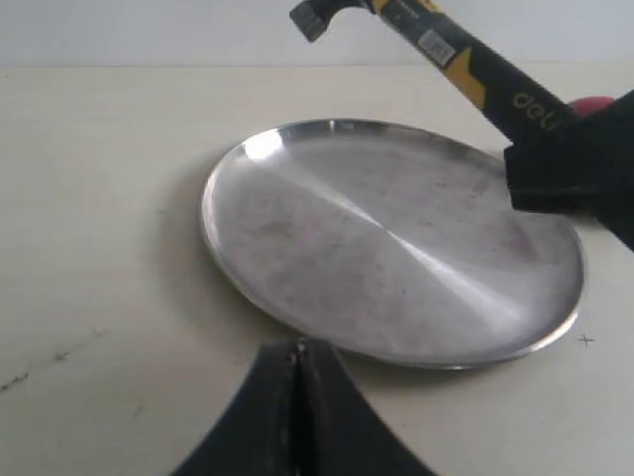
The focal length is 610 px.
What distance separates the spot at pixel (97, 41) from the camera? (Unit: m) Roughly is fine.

0.56 m

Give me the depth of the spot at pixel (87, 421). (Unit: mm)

288 mm

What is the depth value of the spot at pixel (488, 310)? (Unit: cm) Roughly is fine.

38 cm

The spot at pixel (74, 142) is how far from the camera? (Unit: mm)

468 mm

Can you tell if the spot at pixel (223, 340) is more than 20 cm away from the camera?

yes

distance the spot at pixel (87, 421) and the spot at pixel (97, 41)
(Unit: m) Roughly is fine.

0.39 m

